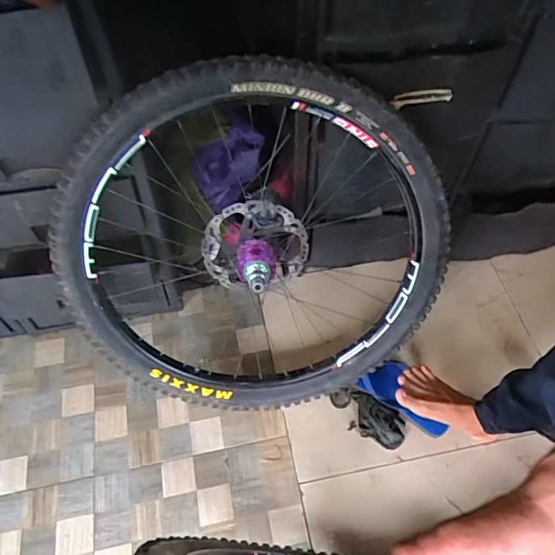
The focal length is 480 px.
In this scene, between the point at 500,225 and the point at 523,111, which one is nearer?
the point at 523,111

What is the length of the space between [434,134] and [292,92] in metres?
0.289

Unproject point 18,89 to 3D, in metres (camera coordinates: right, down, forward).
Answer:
(-0.332, -0.241, 0.620)

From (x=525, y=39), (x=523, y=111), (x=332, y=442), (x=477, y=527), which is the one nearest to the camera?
(x=477, y=527)

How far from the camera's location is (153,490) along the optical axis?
3.165 ft

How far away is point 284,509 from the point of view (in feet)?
3.096

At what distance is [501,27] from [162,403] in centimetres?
93.7

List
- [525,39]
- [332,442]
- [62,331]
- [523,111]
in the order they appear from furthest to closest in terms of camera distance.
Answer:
[62,331]
[332,442]
[523,111]
[525,39]

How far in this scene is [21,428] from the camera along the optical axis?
1.032 meters

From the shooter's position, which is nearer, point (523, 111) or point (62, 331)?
point (523, 111)

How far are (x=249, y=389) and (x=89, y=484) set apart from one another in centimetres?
36.7

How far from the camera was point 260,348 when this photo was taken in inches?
44.04

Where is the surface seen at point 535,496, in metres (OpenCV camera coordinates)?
(0.166, 0.141, 0.310)

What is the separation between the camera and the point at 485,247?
3.777 ft

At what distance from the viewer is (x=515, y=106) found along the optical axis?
880 millimetres

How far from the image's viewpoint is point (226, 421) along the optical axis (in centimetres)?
102.5

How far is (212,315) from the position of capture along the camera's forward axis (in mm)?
1186

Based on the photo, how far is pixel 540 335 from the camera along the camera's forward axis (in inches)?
44.71

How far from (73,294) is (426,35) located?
0.718m

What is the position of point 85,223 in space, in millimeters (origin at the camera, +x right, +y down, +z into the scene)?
(-317, -89, 795)

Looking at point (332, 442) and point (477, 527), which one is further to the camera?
point (332, 442)

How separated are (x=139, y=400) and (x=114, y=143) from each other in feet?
1.916

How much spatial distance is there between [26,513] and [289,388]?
563 mm
